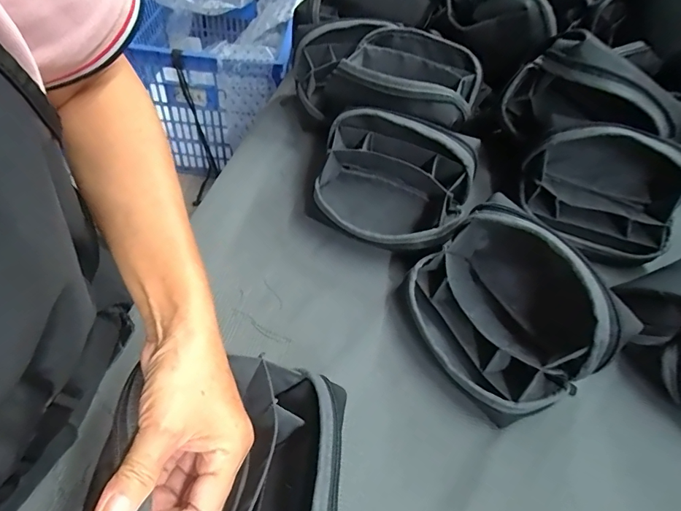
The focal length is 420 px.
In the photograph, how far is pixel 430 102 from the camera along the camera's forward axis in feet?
1.565

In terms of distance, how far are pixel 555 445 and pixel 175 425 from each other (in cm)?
31.6

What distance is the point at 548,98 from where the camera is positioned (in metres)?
0.520

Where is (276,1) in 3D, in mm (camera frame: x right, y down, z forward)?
(-355, -1385, 2306)

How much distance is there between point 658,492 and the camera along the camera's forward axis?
35.5 cm

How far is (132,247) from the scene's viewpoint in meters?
0.261

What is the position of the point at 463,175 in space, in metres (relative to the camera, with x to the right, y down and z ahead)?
(0.130, -0.086, 0.460)

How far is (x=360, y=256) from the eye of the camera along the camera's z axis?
496mm

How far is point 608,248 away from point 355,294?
0.986 feet

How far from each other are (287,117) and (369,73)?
223 mm

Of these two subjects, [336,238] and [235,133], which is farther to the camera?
[235,133]

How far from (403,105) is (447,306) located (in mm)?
234

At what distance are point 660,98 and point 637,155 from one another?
67 millimetres

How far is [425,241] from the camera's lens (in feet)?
1.475

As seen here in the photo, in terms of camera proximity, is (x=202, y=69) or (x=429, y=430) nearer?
(x=429, y=430)

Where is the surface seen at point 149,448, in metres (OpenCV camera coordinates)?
(-0.095, 0.096, 0.208)

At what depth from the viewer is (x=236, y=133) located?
5.477 ft

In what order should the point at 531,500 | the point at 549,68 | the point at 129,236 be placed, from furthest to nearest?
the point at 549,68 → the point at 531,500 → the point at 129,236

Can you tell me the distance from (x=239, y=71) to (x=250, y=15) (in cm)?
127.6

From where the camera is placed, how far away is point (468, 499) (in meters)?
0.337

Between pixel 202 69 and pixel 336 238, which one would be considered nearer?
pixel 336 238

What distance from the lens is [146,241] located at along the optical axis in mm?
259

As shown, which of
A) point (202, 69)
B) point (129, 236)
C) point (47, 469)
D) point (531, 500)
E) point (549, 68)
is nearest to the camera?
point (129, 236)
